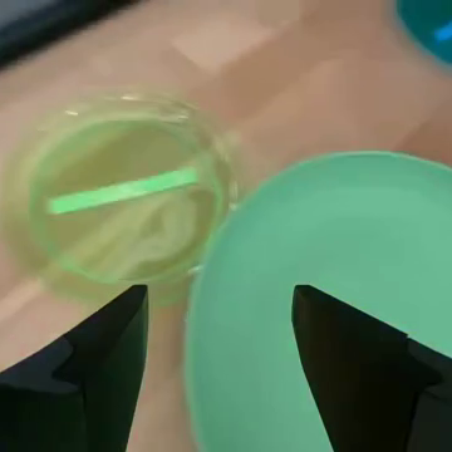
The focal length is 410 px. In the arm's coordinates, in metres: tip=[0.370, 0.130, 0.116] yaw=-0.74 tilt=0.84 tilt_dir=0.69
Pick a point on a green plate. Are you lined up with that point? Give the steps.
Green plate: at (377, 226)
Spot straight below the gripper: (166, 373)
Offset right in the image ≈ 0.141 m
Offset up in the image ≈ 0.095 m
Image right, in the arm's axes = (cos(yaw), sin(yaw)) = (cos(-0.74), sin(-0.74)) = (0.738, -0.674)
Image up, in the arm's axes = (-sin(yaw), cos(yaw)) = (0.674, 0.738)
Move = offset right * image right + offset up * image up = 0.141 * (0.738, -0.674) + 0.095 * (0.674, 0.738) = (0.168, -0.025) m
Target = tip + move = (0.370, 0.130) + (0.168, -0.025) = (0.538, 0.105) m
Length of the move = sqrt(0.168^2 + (-0.025)^2) = 0.170 m
Lined up (within 0.02 m)? 0.170 >= 0.02, so no
